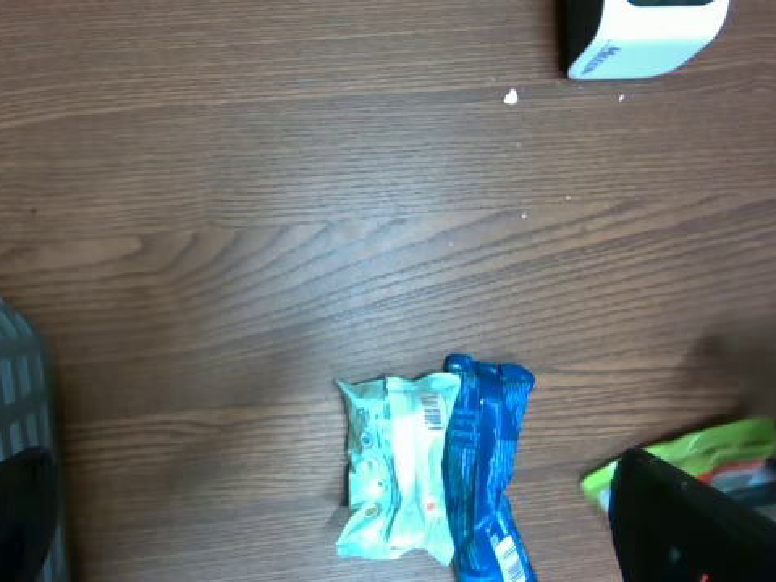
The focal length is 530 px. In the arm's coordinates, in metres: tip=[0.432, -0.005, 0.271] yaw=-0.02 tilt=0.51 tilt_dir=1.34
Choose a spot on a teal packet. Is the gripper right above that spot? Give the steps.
Teal packet: pixel (398, 409)
Spot straight below the gripper: (279, 354)
Offset right in the image ≈ 0.079 m
Offset up in the image ≈ -0.034 m
Image right, in the arm's axes = (cos(yaw), sin(yaw)) = (cos(-0.02), sin(-0.02)) = (1.000, -0.020)
Image up, in the arm's axes = (-sin(yaw), cos(yaw)) = (0.020, 1.000)
Move = offset right * image right + offset up * image up = 0.079 * (1.000, -0.020) + (-0.034) * (0.020, 1.000) = (0.078, -0.036) m
New position = tip + move = (0.432, -0.005) + (0.078, -0.036) = (0.510, -0.041) m
Distance to move = sqrt(0.078^2 + (-0.036)^2) = 0.086 m
Lined up (within 0.02 m)? 0.086 >= 0.02, so no
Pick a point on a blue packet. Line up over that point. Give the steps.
Blue packet: pixel (480, 474)
Spot straight below the gripper: (279, 354)
Offset right in the image ≈ 0.135 m
Offset up in the image ≈ -0.076 m
Image right, in the arm's axes = (cos(yaw), sin(yaw)) = (cos(-0.02), sin(-0.02)) = (1.000, -0.020)
Image up, in the arm's axes = (-sin(yaw), cos(yaw)) = (0.020, 1.000)
Move = offset right * image right + offset up * image up = 0.135 * (1.000, -0.020) + (-0.076) * (0.020, 1.000) = (0.133, -0.079) m
New position = tip + move = (0.432, -0.005) + (0.133, -0.079) = (0.565, -0.084) m
Distance to move = sqrt(0.133^2 + (-0.079)^2) = 0.155 m
Lined up before the move (within 0.02 m)? 0.155 >= 0.02, so no
